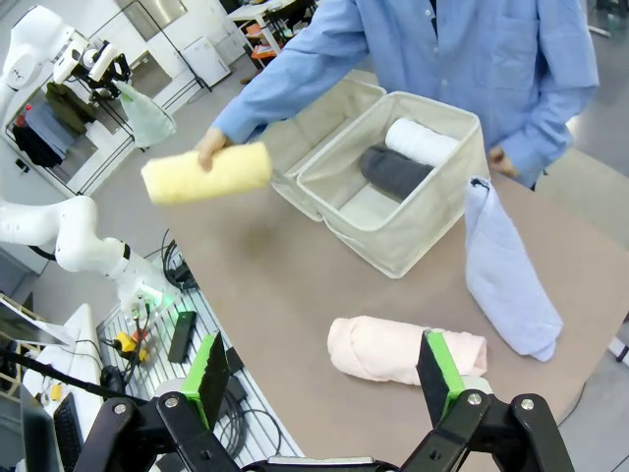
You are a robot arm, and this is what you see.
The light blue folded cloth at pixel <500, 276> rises 7.4 in from the table.
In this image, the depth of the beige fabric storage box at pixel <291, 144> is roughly 33.5 in.
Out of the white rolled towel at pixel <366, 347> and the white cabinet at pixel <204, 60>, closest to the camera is the white rolled towel.
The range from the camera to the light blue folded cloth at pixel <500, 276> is 16.7 in.
